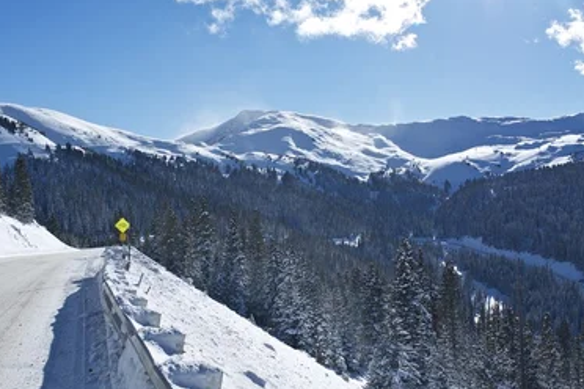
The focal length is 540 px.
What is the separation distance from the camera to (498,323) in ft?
182

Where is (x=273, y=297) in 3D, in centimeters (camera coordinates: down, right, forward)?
(1167, -206, 5986)

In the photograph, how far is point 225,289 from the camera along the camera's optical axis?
62.1 meters

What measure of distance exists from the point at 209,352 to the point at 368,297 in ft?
156

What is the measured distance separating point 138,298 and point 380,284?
164ft

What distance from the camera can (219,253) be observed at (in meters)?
68.5

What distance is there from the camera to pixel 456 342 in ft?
162

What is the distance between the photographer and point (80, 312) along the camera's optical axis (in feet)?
54.2

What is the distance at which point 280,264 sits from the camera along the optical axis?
200 feet

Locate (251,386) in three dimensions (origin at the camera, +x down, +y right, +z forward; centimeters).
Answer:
(480, -100, 1315)

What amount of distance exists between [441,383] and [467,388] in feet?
8.16

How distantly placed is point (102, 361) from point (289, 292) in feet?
149

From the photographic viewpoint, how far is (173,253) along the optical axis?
6632 cm

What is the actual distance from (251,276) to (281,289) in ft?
30.8

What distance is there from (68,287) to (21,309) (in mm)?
6322

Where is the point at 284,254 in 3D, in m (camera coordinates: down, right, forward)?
(7.12, -0.85, 61.99)

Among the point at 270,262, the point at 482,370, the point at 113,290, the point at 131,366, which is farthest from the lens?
the point at 270,262

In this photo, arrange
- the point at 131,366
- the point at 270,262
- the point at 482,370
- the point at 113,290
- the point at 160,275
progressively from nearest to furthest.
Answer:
the point at 131,366, the point at 113,290, the point at 160,275, the point at 482,370, the point at 270,262

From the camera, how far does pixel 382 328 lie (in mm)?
51284

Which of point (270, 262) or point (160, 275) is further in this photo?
point (270, 262)

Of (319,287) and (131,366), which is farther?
(319,287)

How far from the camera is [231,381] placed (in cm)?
1209

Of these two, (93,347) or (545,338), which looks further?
(545,338)
